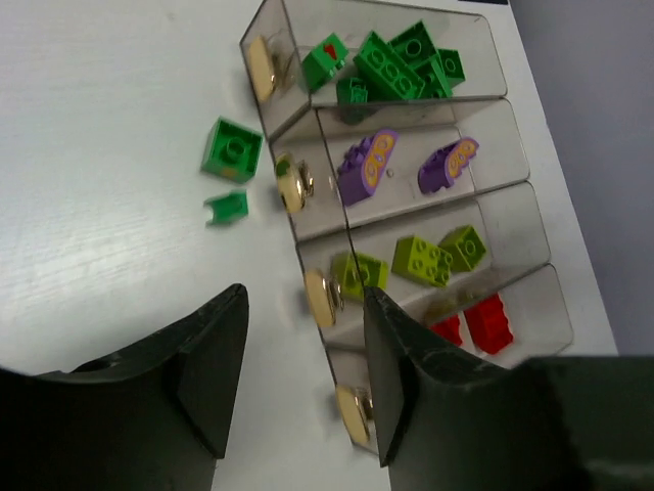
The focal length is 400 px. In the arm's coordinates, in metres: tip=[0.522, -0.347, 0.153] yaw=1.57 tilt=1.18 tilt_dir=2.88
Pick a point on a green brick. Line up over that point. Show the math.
Green brick: at (325, 58)
Where the gripper would land: (203, 313)
Error right in the picture ≈ 0.066 m
Error up in the picture ≈ 0.187 m
Picture right, in the arm's axes = (cos(yaw), sin(yaw)) = (cos(1.57), sin(1.57)) = (0.001, 1.000)
Picture up, in the arm's axes = (-sin(yaw), cos(yaw)) = (-1.000, 0.001)
Move = error right × picture right + error up × picture up = 0.066 × (0.001, 1.000) + 0.187 × (-1.000, 0.001) = (-0.187, 0.066) m
New position = tip + move = (0.522, -0.347) + (-0.187, 0.066) = (0.335, -0.281) m
Length of the move = √((-0.187)² + 0.066²) = 0.198 m
Lined up to begin with (within 0.02 m)? 0.198 ≥ 0.02, so no
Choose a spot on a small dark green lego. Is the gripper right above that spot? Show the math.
Small dark green lego: at (232, 150)
Where the gripper would land: (203, 313)
Error right in the picture ≈ 0.007 m
Error up in the picture ≈ 0.107 m
Picture right, in the arm's axes = (cos(yaw), sin(yaw)) = (cos(1.57), sin(1.57)) = (0.001, 1.000)
Picture up, in the arm's axes = (-sin(yaw), cos(yaw)) = (-1.000, 0.001)
Move = error right × picture right + error up × picture up = 0.007 × (0.001, 1.000) + 0.107 × (-1.000, 0.001) = (-0.107, 0.007) m
New position = tip + move = (0.522, -0.347) + (-0.107, 0.007) = (0.415, -0.340) m
Length of the move = √((-0.107)² + 0.007²) = 0.107 m
Lined up (within 0.02 m)? 0.107 ≥ 0.02, so no
